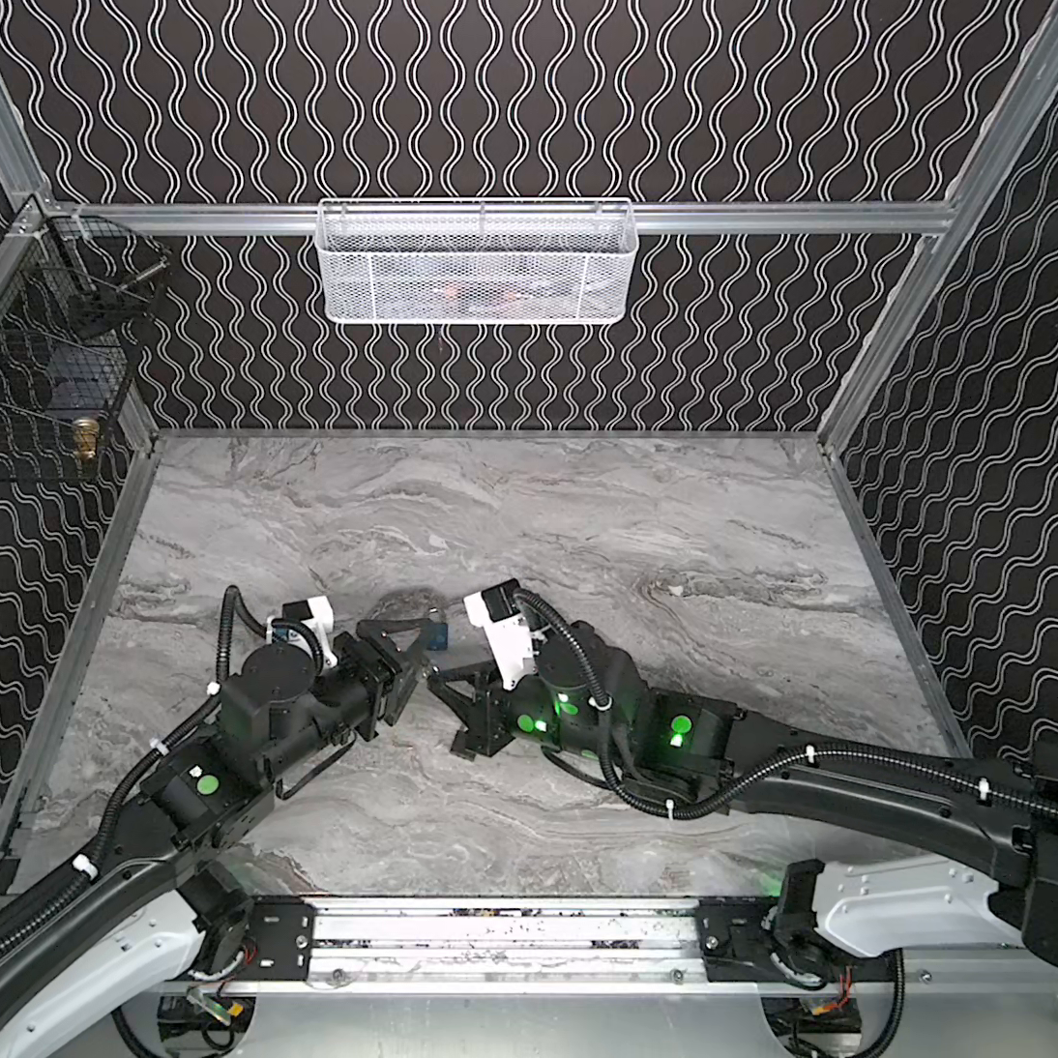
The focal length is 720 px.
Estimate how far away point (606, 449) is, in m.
1.215
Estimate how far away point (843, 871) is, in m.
0.639
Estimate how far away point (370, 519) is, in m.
1.111
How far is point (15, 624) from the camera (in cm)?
91.6
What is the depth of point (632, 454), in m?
1.201
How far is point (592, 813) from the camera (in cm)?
84.4
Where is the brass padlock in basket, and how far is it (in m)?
(83, 428), 0.818 m
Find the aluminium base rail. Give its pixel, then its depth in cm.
(372, 944), 77.2 cm
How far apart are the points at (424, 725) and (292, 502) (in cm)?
42.0
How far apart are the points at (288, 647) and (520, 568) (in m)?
0.530
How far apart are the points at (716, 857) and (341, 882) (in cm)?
42.2
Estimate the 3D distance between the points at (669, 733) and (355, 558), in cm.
60.5
